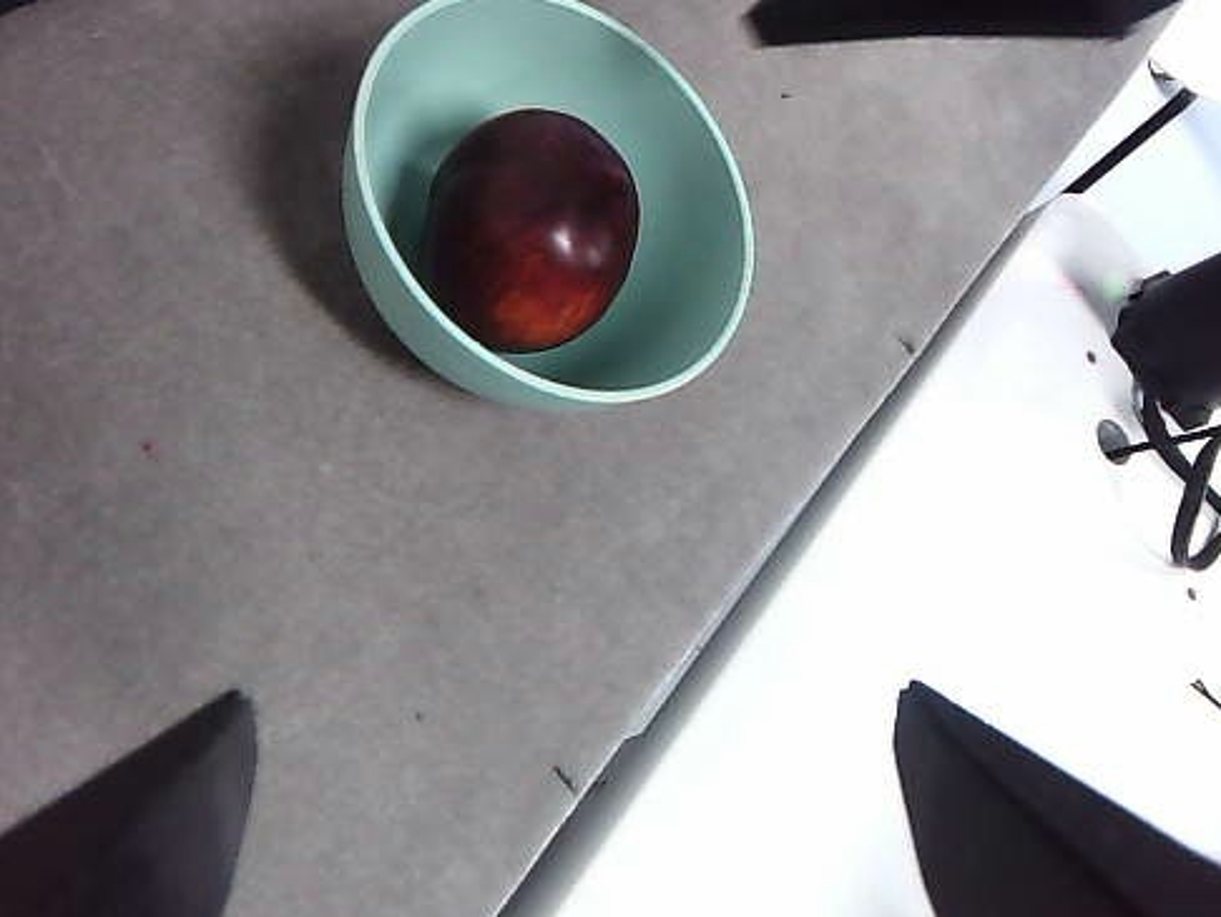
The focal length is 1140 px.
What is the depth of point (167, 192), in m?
0.306
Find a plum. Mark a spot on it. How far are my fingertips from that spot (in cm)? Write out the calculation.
Where the fingertips would meet: at (588, 717), depth ≈ 12.3 cm
Plum: at (531, 227), depth ≈ 29.5 cm
Ahead = object depth - fingertip depth = 29.5 - 12.3 = 17.2 cm
Right of the fingertips ≈ -1.3 cm
Down from the fingertips ≈ -8.6 cm
Total distance = √(ahead² + right² + down²) = √(17.2² + (-1.3)² + (-8.6)²) = 19.3 cm
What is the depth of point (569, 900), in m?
0.299
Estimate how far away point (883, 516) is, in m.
0.395
